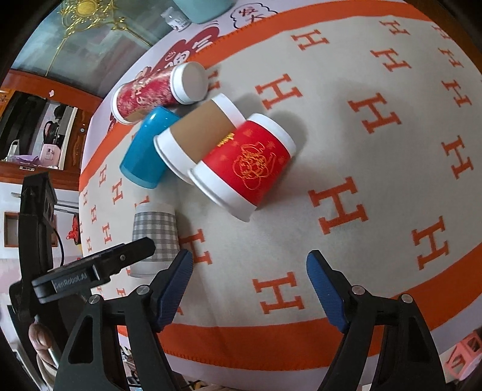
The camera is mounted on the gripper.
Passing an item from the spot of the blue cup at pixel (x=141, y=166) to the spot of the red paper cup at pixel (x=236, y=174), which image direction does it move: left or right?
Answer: right
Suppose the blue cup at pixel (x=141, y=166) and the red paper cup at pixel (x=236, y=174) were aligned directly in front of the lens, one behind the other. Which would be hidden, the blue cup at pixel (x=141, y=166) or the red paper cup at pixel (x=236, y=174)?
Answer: the blue cup
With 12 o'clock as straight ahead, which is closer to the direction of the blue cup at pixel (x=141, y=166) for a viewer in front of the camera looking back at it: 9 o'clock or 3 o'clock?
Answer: 3 o'clock
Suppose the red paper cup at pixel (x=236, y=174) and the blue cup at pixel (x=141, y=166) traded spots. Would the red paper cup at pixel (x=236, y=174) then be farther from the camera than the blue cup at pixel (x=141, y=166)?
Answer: yes
